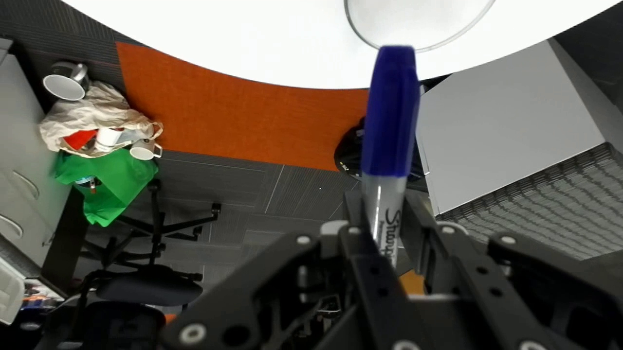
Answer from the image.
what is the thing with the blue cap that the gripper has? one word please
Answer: marker
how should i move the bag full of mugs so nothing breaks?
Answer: lift it gently, keep it upright
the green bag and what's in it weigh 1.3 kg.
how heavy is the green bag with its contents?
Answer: it weighs 1.3 kg with its contents.
Find the distance between the blue marker seen at (x=382, y=146) and the camera. (Unit: inches) No need to be exact. Write numbers in words.
Answer: five inches
Distance of the surface at (x=599, y=179) from the lens? (Unit: inches) No need to be exact. Write numbers in words.
Answer: thirty-six inches
quick check: the surface at (x=444, y=200) or the surface at (x=576, y=275) closer to cam?
Answer: the surface at (x=576, y=275)
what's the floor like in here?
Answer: it's dark grey carpet with an orange section.
